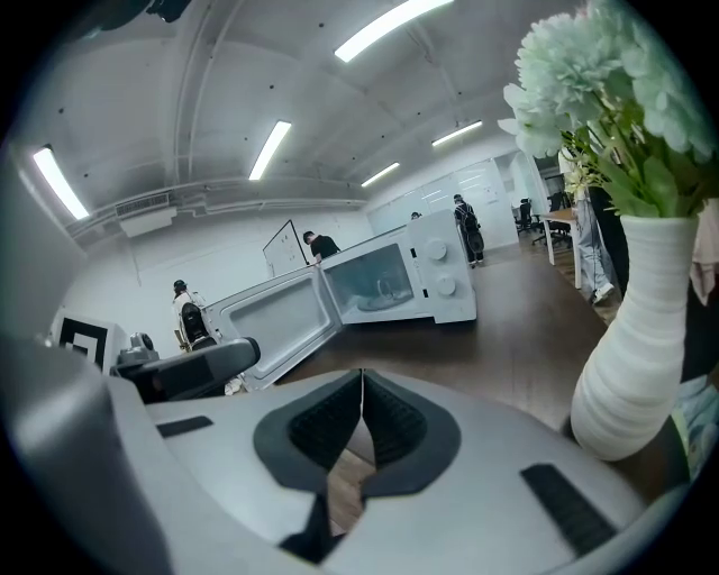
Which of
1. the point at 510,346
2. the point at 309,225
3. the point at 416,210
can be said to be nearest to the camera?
the point at 510,346

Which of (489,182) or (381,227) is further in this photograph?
(381,227)

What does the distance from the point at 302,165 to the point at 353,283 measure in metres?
4.603

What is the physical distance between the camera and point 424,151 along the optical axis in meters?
4.103

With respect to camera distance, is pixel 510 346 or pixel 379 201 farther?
pixel 379 201

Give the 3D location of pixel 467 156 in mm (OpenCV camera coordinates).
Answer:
(2853, -3602, 3546)

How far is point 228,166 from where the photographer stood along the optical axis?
7.816ft

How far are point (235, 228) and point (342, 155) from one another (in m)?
3.239

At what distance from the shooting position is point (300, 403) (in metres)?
0.066

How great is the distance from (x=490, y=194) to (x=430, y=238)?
5.200 metres

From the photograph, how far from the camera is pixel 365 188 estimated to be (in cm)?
551.6

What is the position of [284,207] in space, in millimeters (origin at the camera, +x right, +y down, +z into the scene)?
(-1954, -1985, 3744)

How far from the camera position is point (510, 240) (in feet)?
12.045

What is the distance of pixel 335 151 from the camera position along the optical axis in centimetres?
356.6

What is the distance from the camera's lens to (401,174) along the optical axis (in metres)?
4.726

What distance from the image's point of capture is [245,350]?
11.2 cm

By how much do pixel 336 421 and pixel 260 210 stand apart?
447.4cm

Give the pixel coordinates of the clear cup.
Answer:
(382,293)
